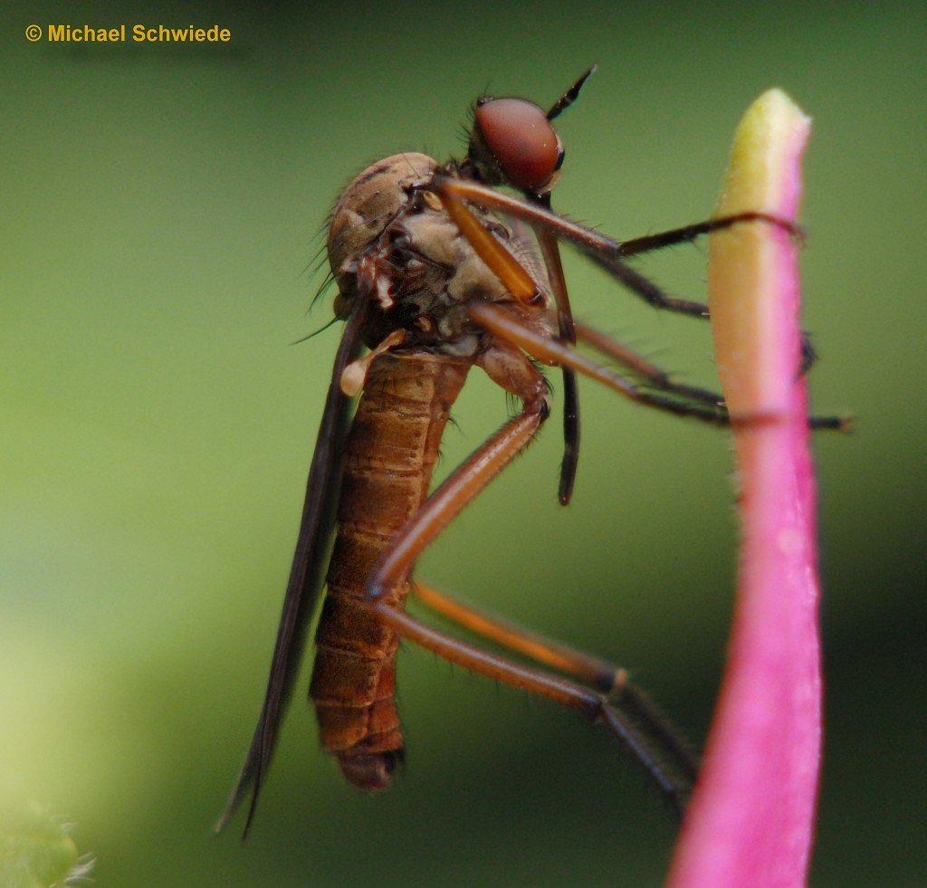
What's the depth of the point at (215,398) in this frame in inches? Answer in JSON. Answer: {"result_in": 1.2}
Find the depth of the point at (202,360). [inches] Answer in JSON. Answer: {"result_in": 1.2}
From the camera, how far is the fly in inches? Answer in JSON. Answer: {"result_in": 1.1}
What depth does the camera see the point at (306,317) at in inches? Answer in JSON. Answer: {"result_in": 1.3}
